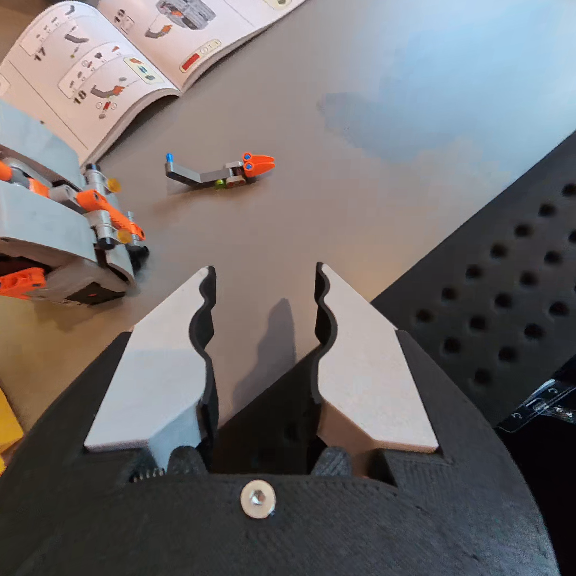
> depth from camera for the larger brick model at x=19, y=224
(in centimetres)
10.3 cm
> How far does the perforated board at x=531, y=285 lie from the point of view of this shot? (in centimetres)
19.2 cm
> Give me the depth of the tabletop at x=353, y=190. (in centimetres)
22.7 cm
> If I'm looking through this camera, how far away is the open booklet at x=144, y=30? (in centimetres)
24.6 cm
> Please tell me the depth of the desk at x=296, y=114 as seen from the camera. (in centimetres)
24.0 cm
> Find the distance between the spot at pixel x=460, y=229 and the camera. (in centimetres)
21.0 cm
> The spot at pixel x=336, y=53 or the spot at pixel x=474, y=436: which one is nearer the camera?
The spot at pixel x=474, y=436
> The spot at pixel x=480, y=4 is how far from the camera? (in centimetres)
26.2 cm
